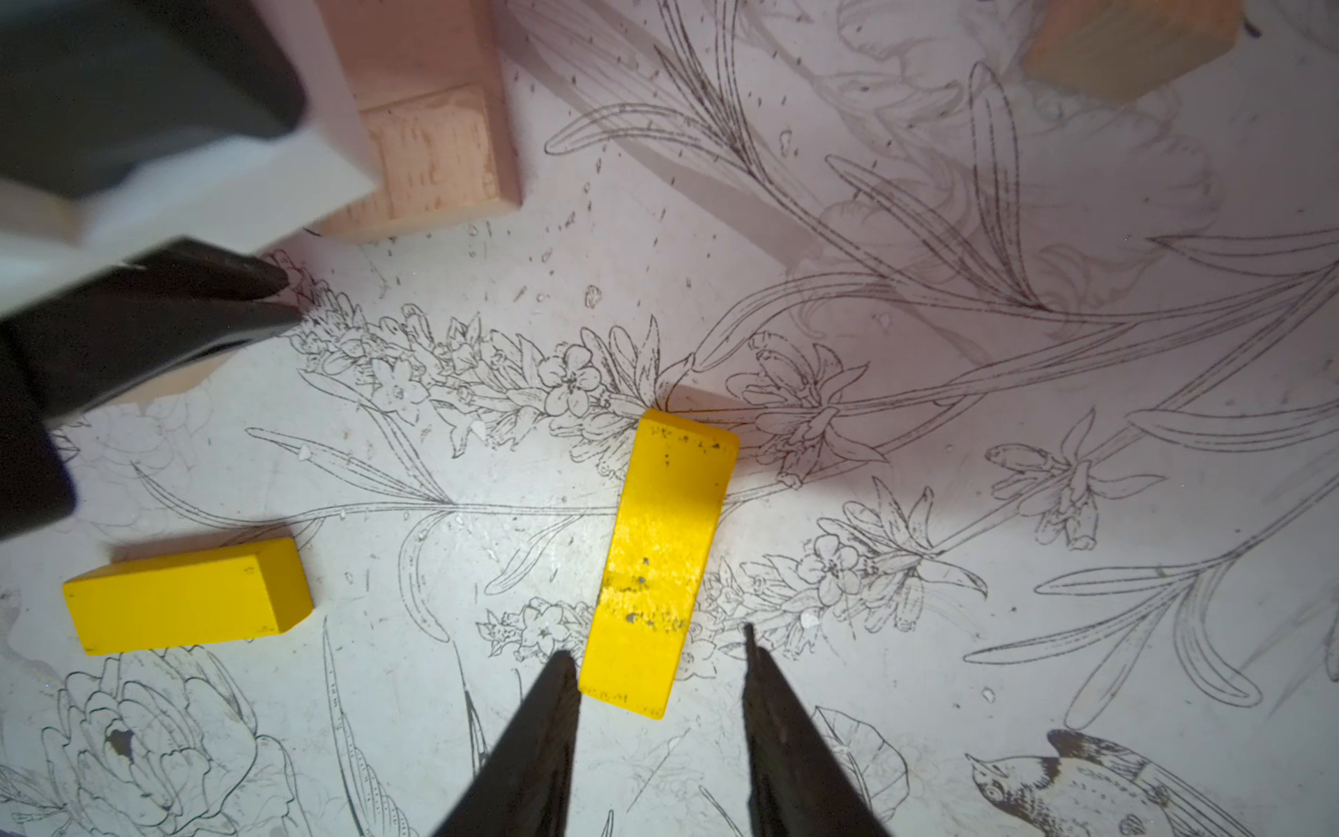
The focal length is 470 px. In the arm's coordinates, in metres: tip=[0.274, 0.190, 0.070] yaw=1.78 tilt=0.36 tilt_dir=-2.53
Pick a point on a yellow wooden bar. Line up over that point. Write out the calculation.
Yellow wooden bar: at (660, 550)
Going straight down, the gripper lands at: (686, 566)
Offset right in the picture: about -0.008 m
Offset up in the picture: about 0.004 m
Picture right, in the arm's axes = (cos(yaw), sin(yaw)) = (cos(1.78), sin(1.78)) = (-0.208, 0.978)
Picture up, in the arm's axes = (-sin(yaw), cos(yaw)) = (-0.978, -0.208)
Move = offset right * picture right + offset up * picture up = -0.008 * (-0.208, 0.978) + 0.004 * (-0.978, -0.208) = (-0.002, -0.009) m
Target = tip + move = (0.274, 0.190) + (-0.002, -0.009) = (0.272, 0.181) m
Length of the move = sqrt((-0.002)^2 + (-0.009)^2) = 0.009 m
Lined up before the move (within 0.02 m)? 0.009 < 0.02, so yes
